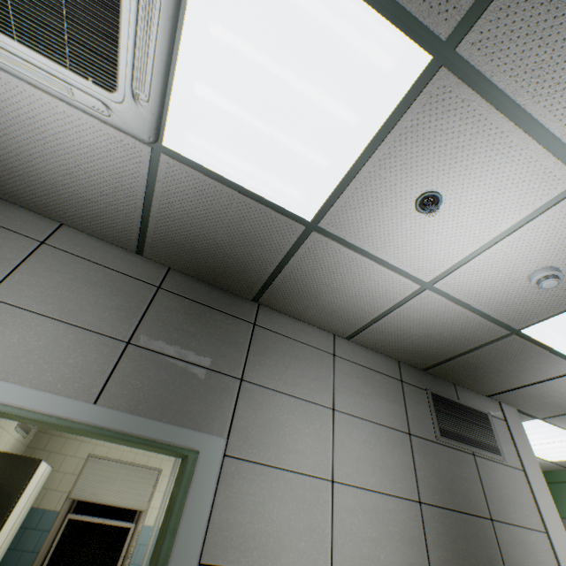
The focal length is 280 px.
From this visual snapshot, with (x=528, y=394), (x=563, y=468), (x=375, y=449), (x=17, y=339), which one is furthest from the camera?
(x=563, y=468)

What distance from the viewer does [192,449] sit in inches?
67.0

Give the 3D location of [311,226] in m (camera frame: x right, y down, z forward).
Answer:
(0.19, -0.37, 1.85)

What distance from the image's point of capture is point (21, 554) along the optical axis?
14.0 ft

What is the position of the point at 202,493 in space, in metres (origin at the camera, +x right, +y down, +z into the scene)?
(-0.45, 1.18, 1.59)

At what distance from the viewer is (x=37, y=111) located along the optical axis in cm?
151

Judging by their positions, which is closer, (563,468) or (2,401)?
(2,401)

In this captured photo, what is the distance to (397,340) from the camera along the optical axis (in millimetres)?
2695

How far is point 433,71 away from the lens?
46.6 inches

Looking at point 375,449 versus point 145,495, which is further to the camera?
point 145,495

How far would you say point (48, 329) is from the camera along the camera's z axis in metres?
1.71

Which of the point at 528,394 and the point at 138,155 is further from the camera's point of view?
the point at 528,394

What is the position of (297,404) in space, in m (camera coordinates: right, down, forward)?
(0.11, 0.94, 2.19)

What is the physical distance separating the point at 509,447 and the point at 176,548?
11.2ft

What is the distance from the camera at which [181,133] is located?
1498mm

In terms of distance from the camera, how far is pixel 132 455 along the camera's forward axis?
5.48m

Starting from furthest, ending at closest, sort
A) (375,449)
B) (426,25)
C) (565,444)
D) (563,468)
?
(563,468) > (565,444) > (375,449) > (426,25)

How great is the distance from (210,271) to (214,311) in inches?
12.8

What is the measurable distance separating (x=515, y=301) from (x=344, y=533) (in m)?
2.02

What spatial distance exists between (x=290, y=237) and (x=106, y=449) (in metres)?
5.94

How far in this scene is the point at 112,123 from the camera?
4.81 ft

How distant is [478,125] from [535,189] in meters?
0.52

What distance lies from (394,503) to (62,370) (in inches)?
96.0
